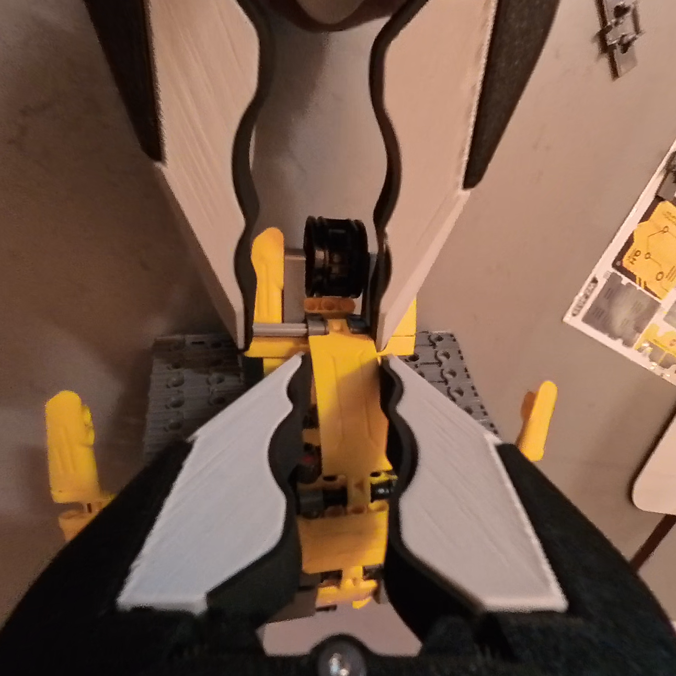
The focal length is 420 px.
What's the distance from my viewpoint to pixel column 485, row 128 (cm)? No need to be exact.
12 centimetres
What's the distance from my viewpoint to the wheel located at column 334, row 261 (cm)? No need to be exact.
16 centimetres
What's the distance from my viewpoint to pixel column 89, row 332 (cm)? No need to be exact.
22 centimetres
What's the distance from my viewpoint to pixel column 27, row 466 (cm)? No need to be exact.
23 centimetres
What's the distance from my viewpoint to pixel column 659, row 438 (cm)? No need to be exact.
32 centimetres
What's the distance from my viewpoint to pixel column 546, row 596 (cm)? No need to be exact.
6 centimetres
